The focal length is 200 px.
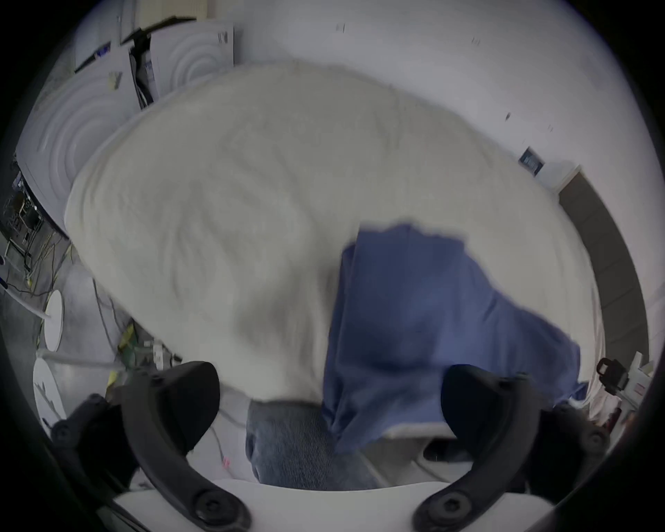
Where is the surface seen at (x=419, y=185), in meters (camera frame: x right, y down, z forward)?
(0.129, -0.121, 0.259)

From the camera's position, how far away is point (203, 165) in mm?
209

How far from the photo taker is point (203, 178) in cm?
20.0

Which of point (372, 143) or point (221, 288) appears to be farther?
point (372, 143)

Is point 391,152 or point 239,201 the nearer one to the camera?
point 239,201

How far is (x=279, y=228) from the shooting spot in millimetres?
188

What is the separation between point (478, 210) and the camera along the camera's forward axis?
10.73 inches

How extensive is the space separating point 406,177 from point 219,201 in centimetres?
25.4

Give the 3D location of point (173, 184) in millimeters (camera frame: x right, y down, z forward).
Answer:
(-210, -109, 189)

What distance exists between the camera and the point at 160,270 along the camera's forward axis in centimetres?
15.4

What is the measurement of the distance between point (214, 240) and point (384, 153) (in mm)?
276

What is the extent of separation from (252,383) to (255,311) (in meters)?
0.065

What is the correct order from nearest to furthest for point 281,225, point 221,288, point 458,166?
1. point 221,288
2. point 281,225
3. point 458,166

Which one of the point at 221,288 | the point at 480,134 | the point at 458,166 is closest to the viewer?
the point at 221,288

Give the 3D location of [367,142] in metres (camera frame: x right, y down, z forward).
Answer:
(0.057, -0.207, 0.284)

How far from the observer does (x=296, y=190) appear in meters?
0.212

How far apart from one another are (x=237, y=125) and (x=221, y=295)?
297 millimetres

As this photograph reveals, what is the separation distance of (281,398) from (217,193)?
0.224m

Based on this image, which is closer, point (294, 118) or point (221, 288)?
point (221, 288)

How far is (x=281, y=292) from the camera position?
0.544ft

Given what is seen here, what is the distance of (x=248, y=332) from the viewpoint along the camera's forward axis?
0.152 metres

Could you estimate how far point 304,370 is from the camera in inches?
5.85

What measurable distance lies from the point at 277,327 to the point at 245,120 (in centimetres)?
35.5
